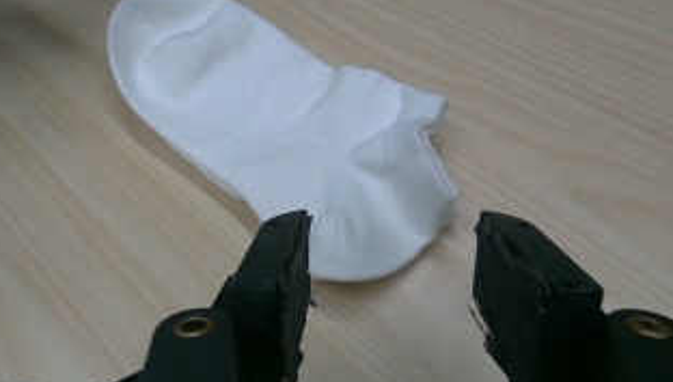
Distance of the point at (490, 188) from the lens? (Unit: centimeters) 19.0 centimeters
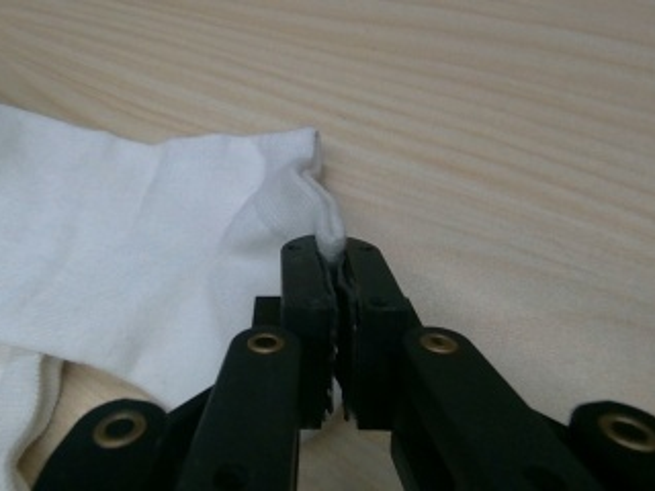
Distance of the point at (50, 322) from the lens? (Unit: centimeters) 10.4 centimeters
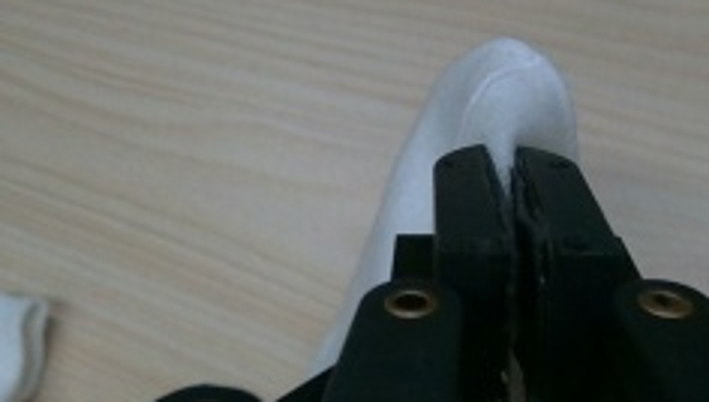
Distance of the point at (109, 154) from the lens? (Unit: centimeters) 23.3 centimeters
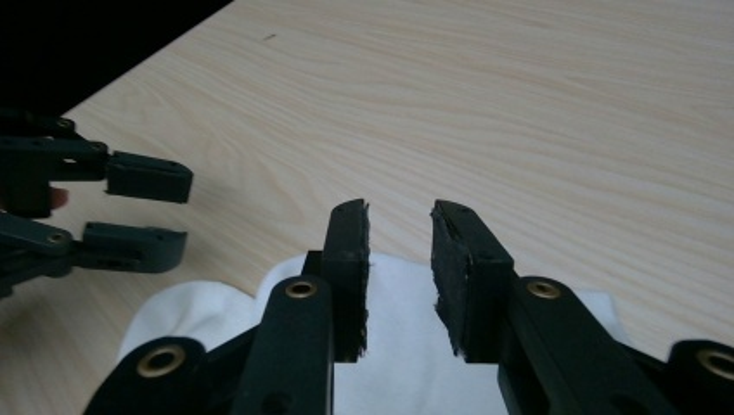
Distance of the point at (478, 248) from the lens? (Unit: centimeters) 7.7 centimeters
